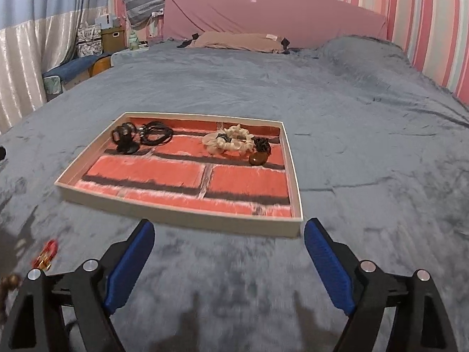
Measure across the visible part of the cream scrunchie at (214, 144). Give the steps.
Real size ≈ 8.7 cm
Edge pixels: (202, 140), (252, 140)
Size in pixels = 252 − 202 = 50 px
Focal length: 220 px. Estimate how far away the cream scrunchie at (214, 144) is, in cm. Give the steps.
Distance from the camera = focal length × real size ÷ size in pixels = 220 × 8.7 ÷ 50 = 38.3 cm
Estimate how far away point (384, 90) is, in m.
0.62
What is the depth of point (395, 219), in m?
0.25
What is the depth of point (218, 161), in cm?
35.5
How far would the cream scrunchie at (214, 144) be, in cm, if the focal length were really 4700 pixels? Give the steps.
Distance from the camera = focal length × real size ÷ size in pixels = 4700 × 8.7 ÷ 50 = 817.8 cm
